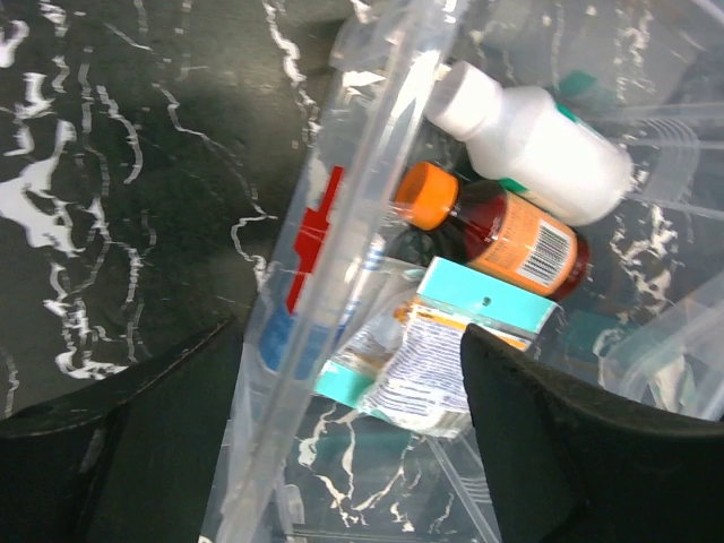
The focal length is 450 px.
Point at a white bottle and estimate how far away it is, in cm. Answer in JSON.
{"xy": [524, 140], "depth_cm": 19.3}
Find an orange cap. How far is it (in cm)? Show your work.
Location: (425, 197)
Edges: (410, 222), (441, 169)
Apparent size = √((441 − 410)² + (222 − 169)²) = 61 px
True size ≈ 2.7 cm
Distance from the camera = focal length × true size / apparent size = 450 × 2.7 / 61 = 19.9 cm
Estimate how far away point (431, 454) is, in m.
0.299
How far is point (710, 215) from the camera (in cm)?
17.7
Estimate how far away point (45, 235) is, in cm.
19.5
